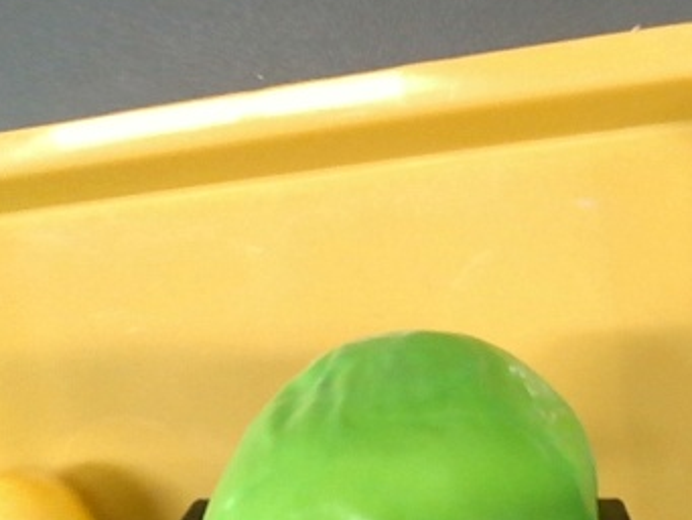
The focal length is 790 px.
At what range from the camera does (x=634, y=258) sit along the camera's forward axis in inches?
9.16

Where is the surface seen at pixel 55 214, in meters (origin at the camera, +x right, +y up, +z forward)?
(-0.101, 0.016, 0.289)

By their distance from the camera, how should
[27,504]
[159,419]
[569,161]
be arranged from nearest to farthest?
1. [569,161]
2. [27,504]
3. [159,419]

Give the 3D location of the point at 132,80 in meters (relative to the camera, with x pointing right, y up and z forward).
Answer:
(-0.072, 0.061, 0.278)

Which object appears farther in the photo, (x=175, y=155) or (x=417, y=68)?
(x=175, y=155)

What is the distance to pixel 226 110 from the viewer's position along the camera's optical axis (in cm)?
23.5

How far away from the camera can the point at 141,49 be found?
0.276 m

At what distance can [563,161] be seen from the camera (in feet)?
0.775

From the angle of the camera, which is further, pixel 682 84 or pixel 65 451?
pixel 65 451

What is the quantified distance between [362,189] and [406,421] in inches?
5.50

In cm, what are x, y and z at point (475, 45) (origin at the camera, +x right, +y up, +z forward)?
(4.1, 6.7, 24.3)

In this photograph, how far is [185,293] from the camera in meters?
0.278

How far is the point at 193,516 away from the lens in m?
0.147

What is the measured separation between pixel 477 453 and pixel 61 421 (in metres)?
0.217

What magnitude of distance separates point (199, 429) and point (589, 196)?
0.155 meters

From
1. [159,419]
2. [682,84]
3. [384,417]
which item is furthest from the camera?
[159,419]

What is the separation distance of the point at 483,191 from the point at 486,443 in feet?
0.438

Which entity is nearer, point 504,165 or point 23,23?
point 504,165

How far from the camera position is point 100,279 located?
0.287 meters

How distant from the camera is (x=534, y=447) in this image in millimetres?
126

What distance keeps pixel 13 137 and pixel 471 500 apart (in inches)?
7.92

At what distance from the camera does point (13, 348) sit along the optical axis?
0.985 feet

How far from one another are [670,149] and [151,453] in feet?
0.672
